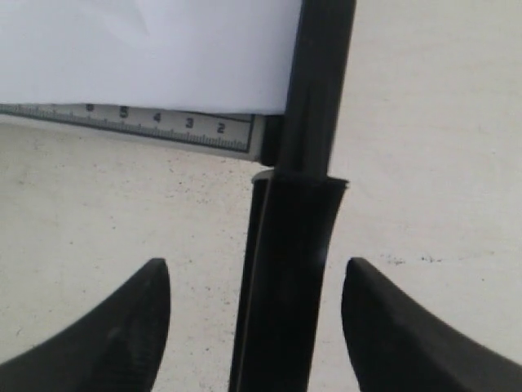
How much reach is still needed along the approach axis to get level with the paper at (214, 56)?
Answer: 1.0 inches.
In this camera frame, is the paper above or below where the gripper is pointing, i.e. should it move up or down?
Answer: Up.
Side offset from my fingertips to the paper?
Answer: 0.5 inches left.
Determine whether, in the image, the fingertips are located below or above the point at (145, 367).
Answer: Above.
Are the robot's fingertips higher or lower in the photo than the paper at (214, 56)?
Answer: Lower.
